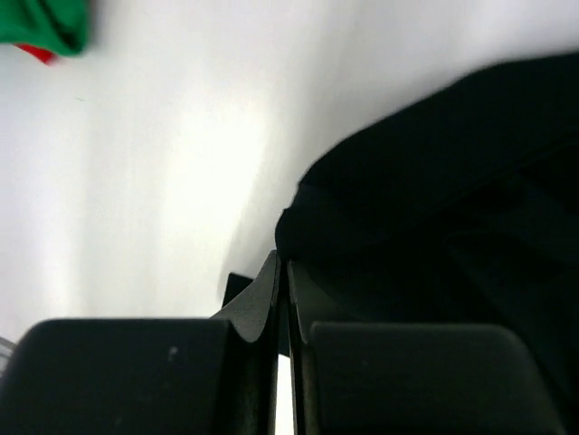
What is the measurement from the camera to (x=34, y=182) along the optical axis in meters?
0.296

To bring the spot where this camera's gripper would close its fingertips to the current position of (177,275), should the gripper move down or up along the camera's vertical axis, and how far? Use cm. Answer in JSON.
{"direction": "down", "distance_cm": 2.7}

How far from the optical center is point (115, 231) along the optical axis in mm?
290

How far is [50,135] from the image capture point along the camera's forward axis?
0.274 metres

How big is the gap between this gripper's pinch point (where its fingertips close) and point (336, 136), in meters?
0.099

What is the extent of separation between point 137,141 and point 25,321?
26.1cm

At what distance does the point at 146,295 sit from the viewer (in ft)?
1.005

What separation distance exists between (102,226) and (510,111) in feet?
0.971

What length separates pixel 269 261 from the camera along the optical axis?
0.138 m

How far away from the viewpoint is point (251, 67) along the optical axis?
0.702ft

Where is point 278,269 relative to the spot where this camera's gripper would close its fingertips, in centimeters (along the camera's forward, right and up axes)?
(-2.3, -0.1, 0.0)

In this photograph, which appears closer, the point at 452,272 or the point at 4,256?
the point at 452,272

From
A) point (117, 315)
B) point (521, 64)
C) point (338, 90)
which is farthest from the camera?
point (117, 315)

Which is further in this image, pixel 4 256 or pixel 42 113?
pixel 4 256

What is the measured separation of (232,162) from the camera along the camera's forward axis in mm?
239

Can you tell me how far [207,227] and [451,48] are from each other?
0.191 metres

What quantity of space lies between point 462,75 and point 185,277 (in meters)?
0.237

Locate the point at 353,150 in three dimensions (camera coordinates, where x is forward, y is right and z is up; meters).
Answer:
(0.210, 0.037, 0.041)

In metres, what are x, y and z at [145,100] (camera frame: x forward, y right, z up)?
(0.241, -0.099, 0.081)

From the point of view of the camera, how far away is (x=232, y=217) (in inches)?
10.01

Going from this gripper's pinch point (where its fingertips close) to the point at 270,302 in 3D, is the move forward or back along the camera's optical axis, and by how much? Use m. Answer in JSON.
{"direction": "back", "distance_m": 0.054}

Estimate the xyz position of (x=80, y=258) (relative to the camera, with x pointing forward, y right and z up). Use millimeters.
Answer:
(313, -186, -35)

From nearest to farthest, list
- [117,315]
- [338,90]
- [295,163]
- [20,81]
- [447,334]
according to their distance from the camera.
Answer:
[447,334], [338,90], [295,163], [20,81], [117,315]

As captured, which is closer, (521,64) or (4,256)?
(521,64)

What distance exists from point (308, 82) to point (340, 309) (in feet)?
0.516

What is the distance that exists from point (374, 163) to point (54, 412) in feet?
0.645

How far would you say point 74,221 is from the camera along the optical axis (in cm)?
29.9
